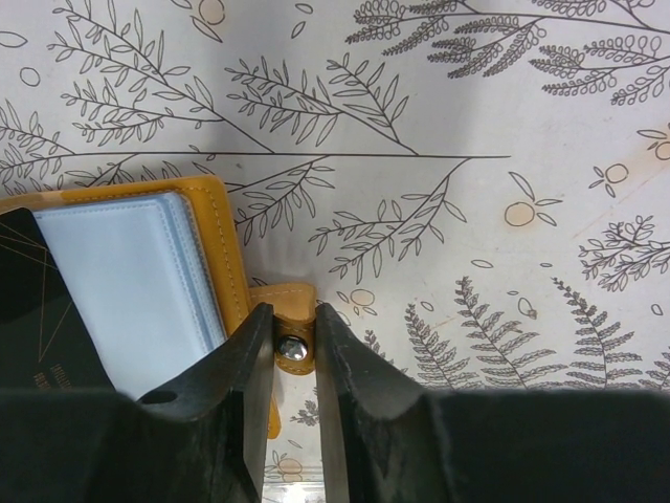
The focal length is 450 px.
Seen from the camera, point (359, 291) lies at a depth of 15.7 centimetres.
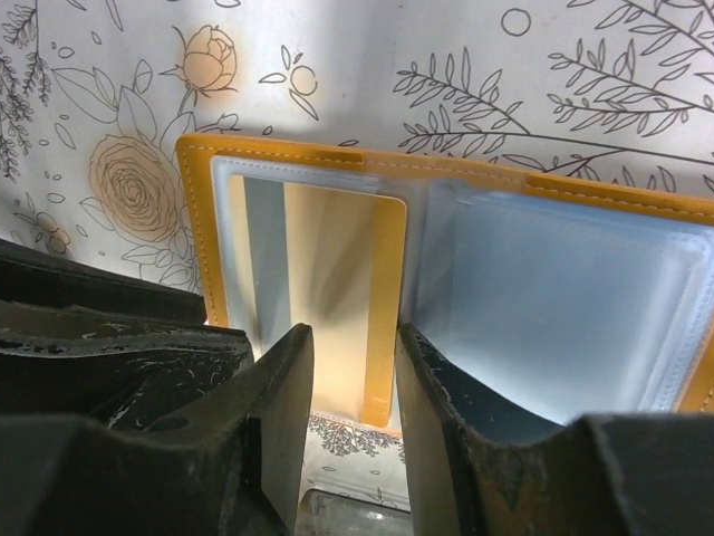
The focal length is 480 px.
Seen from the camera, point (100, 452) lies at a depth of 3.4 centimetres.
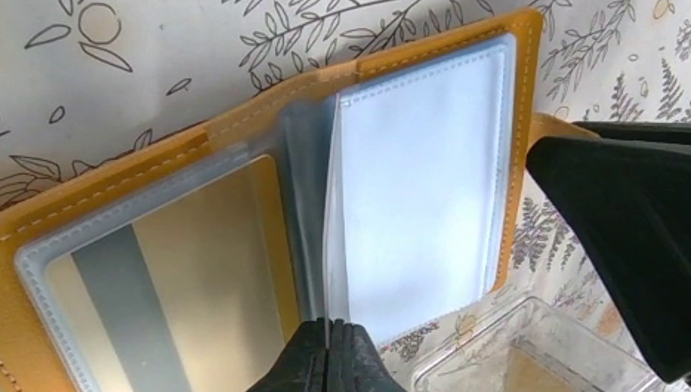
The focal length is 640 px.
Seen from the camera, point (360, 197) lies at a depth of 16.9 centimetres.
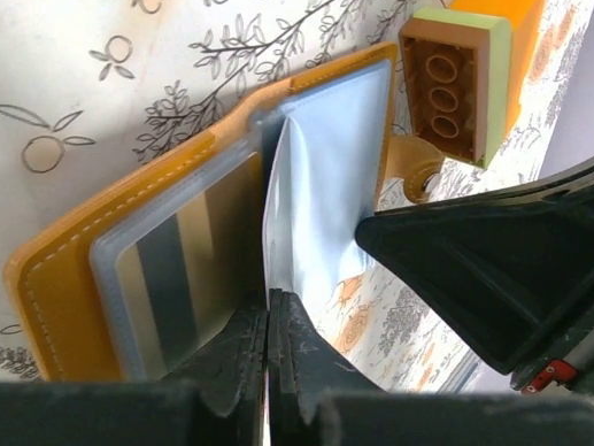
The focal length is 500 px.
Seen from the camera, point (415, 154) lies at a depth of 20.9 centimetres.
